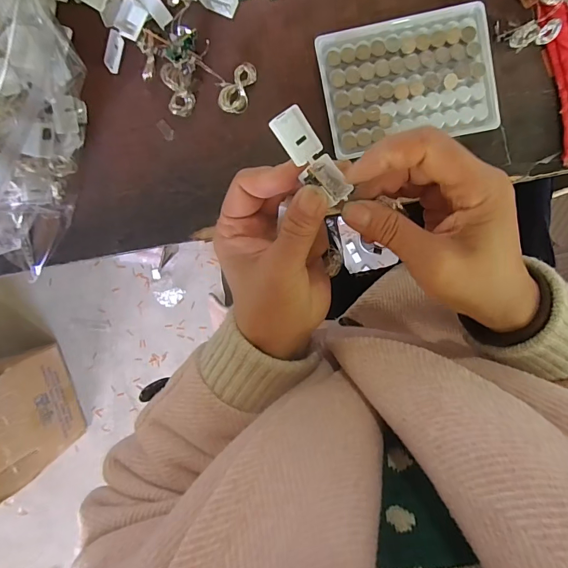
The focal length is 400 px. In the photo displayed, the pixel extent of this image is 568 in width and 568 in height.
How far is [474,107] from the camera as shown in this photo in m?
0.288

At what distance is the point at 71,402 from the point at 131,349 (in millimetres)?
203

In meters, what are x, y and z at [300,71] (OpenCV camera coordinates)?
(0.014, -0.172, 0.310)

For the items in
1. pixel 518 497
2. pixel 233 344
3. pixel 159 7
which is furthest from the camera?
pixel 159 7

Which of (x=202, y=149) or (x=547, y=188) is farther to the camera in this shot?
(x=547, y=188)

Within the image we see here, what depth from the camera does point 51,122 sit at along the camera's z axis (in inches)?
11.84

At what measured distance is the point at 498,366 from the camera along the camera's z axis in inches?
9.22

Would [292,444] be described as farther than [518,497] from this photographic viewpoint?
Yes

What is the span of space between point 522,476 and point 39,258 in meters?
0.378

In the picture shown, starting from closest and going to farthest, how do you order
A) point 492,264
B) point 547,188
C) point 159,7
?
point 492,264 → point 159,7 → point 547,188

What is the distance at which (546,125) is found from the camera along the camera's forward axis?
0.288 meters

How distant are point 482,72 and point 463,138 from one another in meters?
0.050

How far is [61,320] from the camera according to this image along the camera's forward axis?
1175mm

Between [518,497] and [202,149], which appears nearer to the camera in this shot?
[518,497]

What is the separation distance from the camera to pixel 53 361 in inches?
45.10

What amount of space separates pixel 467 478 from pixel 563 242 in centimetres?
90.2

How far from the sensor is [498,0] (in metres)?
0.276

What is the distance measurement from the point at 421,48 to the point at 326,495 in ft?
0.996

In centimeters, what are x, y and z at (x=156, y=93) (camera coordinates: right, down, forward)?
(-10.1, -15.4, 32.3)

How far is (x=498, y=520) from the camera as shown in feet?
0.514

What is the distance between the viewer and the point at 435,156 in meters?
0.179

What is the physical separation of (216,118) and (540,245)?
1.236 ft

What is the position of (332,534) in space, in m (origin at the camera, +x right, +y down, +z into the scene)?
(0.022, 0.110, 0.183)
